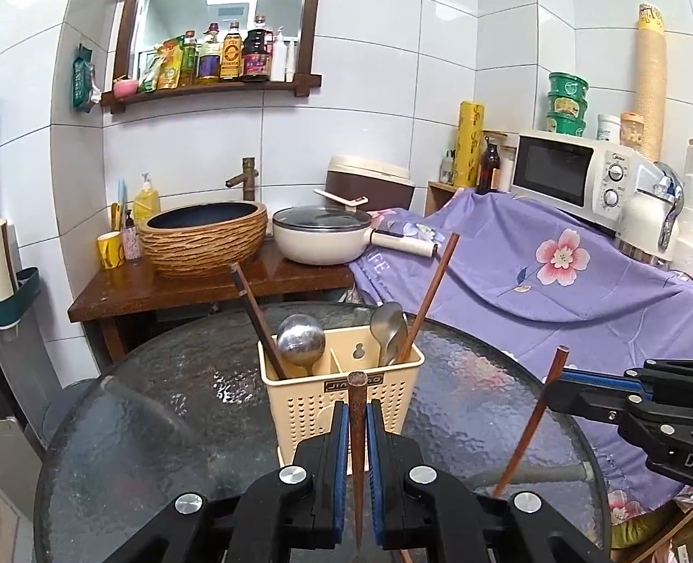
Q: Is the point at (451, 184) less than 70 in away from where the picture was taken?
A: yep
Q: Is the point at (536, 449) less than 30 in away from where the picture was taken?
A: yep
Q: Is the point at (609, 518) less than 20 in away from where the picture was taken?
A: yep
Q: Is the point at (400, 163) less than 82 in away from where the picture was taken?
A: yep
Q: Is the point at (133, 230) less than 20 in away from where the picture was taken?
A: nope
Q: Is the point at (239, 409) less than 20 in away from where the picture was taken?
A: yep
